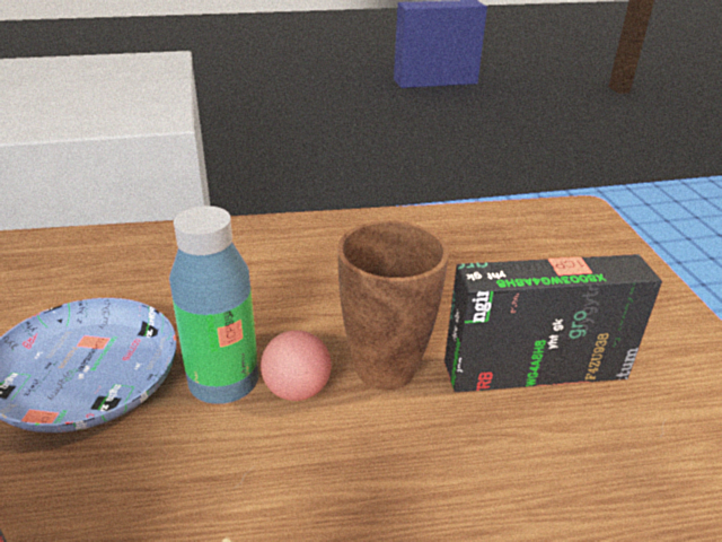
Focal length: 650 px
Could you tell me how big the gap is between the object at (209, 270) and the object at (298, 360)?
0.5 cm.
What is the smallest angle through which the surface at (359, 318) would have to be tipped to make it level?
85°.
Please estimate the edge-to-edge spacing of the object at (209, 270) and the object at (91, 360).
0.7 cm.
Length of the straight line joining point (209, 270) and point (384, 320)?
10.0 cm.
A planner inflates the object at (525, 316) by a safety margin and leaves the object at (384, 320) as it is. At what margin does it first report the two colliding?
0.8 cm.
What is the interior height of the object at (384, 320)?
9.0 cm.
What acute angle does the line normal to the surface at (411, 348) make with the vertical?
81°.
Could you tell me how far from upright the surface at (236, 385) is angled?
1°.
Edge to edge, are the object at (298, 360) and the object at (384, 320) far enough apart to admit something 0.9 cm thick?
Yes.
